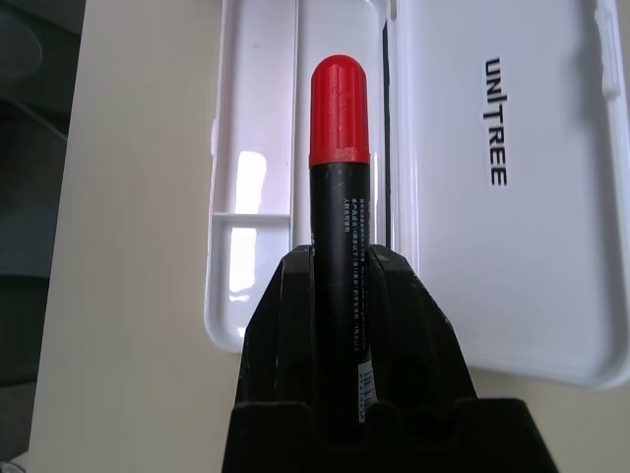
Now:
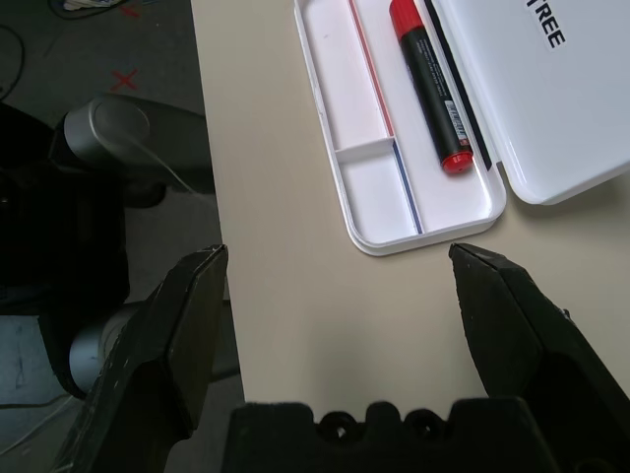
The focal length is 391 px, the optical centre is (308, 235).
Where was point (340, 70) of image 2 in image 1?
[258, 100]
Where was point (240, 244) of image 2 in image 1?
[71, 294]
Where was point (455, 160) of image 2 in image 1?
hidden
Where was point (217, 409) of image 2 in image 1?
hidden
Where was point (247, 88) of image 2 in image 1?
[136, 85]
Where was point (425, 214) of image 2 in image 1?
hidden
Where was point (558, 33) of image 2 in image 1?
[502, 171]
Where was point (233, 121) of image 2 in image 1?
[106, 126]
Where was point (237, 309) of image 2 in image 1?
[45, 376]
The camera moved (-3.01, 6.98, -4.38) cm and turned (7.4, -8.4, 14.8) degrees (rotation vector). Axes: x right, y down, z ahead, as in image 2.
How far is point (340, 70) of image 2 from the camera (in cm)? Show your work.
In image 1: (258, 100)
Lens distortion: small
With the camera's turn undone = (258, 100) rotated by (-7.4, 8.4, -14.8) degrees = (291, 164)
Disparity in y = 164 - 70 = 94 px
Pixels from centre = 164 - 235 = -71 px
Depth = (focal length · move down - pixels from centre · move ahead) / disparity = (391 · 6.98 - (-71) · (-4.38)) / 94 = (2729.18 - 310.98) / 94 = 2418.2 / 94 = 25.7 cm
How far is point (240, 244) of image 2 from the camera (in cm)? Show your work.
In image 1: (71, 294)
Lens distortion: small
With the camera's turn undone = (71, 294) rotated by (-7.4, 8.4, -14.8) degrees = (164, 391)
Disparity in y = 391 - 244 = 147 px
Pixels from centre = 391 - 235 = 156 px
Depth = (focal length · move down - pixels from centre · move ahead) / disparity = (391 · 6.98 - 156 · (-4.38)) / 147 = (2729.18 - (-683.28)) / 147 = 3412.46 / 147 = 23.2 cm
